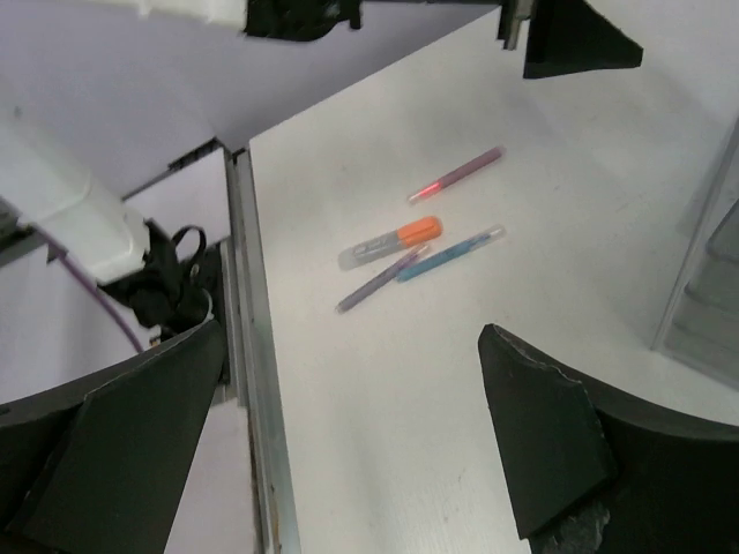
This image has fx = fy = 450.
Q1. Could you figure out which of the aluminium rail seen at [248, 347] and the surface at [56, 494] is farther away? Tell me briefly.
A1. I'd go with the aluminium rail seen at [248, 347].

Q2. Could you figure out which of the surface at [127, 410] and the surface at [31, 253] is farther away? Tell me briefly.
A2. I'd go with the surface at [31, 253].

Q3. Could you figure out which of the surface at [189, 202] and the surface at [598, 249] is farther away? Tell me briefly.
A3. I'd go with the surface at [189, 202].

Q4. What's the range from the camera to the surface at [166, 128]? Tell me briefly.
A4. Its depth is about 69.7 cm.

Q5. How far is the surface at [1, 352] from where the picture was taken? Tell me briefly.
A5. The depth is 69.5 cm.

Q6. Checking: how far is the surface at [598, 249] from the aluminium rail seen at [248, 347]? Tell me briefly.
A6. approx 38.4 cm

Q7. Estimate the distance that separates the surface at [127, 410] and the surface at [189, 202]. Tell me briefly.
A7. Roughly 65.0 cm in a straight line.

